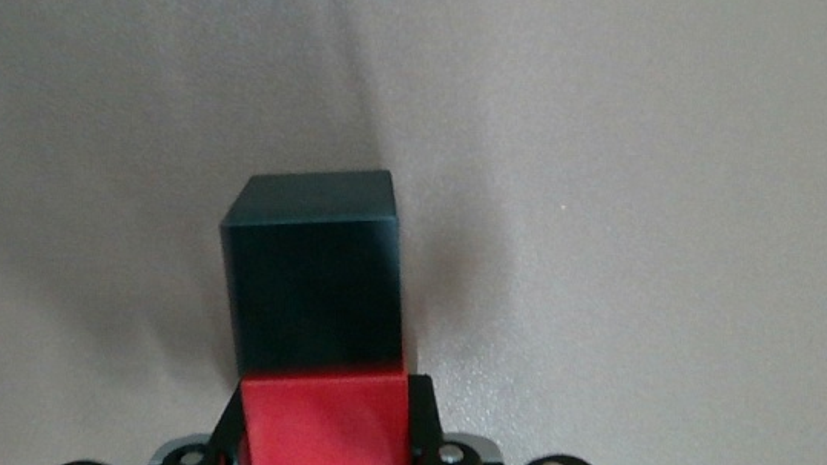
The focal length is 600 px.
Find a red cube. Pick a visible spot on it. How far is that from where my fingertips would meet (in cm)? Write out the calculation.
Where the fingertips would meet: at (336, 405), depth ≈ 16.4 cm
Red cube: at (326, 441), depth ≈ 12.1 cm
Forward = object depth − fingertip depth = 12.1 − 16.4 = -4.3 cm
Right of the fingertips ≈ 0.1 cm
Down from the fingertips ≈ -0.8 cm
Straight-line distance = √(forward² + right² + down²) = √((-4.3)² + 0.1² + (-0.8)²) = 4.4 cm
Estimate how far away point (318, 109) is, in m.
0.153
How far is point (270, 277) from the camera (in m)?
0.117
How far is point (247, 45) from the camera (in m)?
0.149
